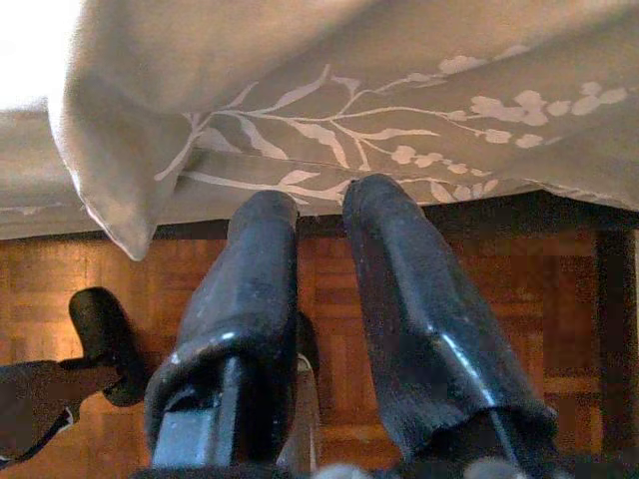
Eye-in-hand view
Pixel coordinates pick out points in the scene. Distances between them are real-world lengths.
What distance separates pixel 227,186 from pixel 347,114? Answer in a sentence. Answer: The straight-line distance between pixel 227,186 and pixel 347,114 is 3.6 inches.
Tell me how far into the scene pixel 213,143 sits, measured from the camera. Answer in a sentence. Answer: From where the picture was taken, pixel 213,143 is about 8.9 inches away.
Could you tell me how far apart pixel 298,178 and pixel 265,253 really are? Answer in a sentence. Answer: Pixel 298,178 and pixel 265,253 sit about 7.6 inches from each other.
Camera distance of pixel 298,178? Answer in a sentence. Answer: From the lens, pixel 298,178 is about 10.0 inches away.
